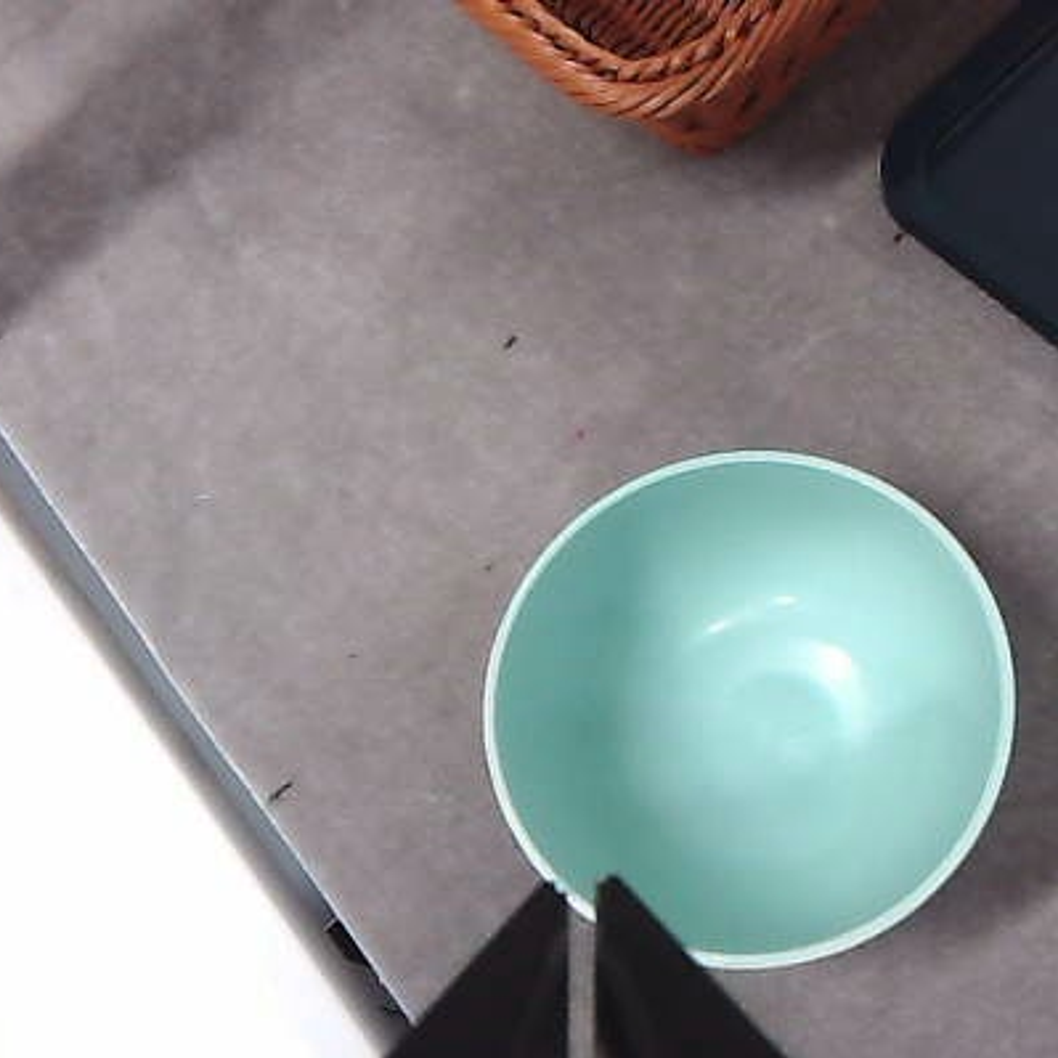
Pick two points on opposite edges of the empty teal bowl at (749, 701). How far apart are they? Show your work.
Actual span ~ 12.4 cm
Opposite edges: (510, 605), (993, 805)
Span in pixels = sqrt((993 - 510)**2 + (805 - 605)**2) = 523 px
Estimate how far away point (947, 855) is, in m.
0.26
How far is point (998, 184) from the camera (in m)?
0.35
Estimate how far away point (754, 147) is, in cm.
37.9
